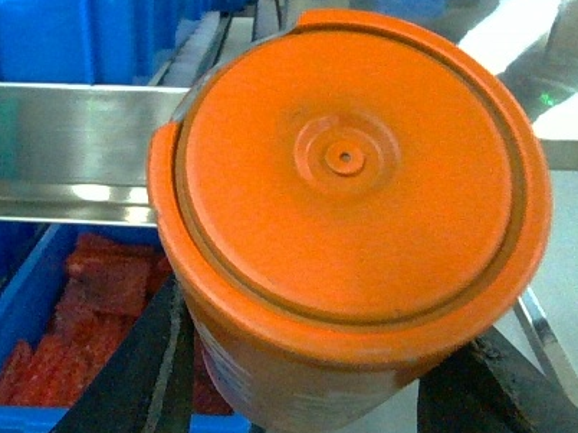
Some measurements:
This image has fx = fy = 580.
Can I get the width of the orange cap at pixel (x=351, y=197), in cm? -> 4.4
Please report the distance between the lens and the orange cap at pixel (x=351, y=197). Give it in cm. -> 6.3
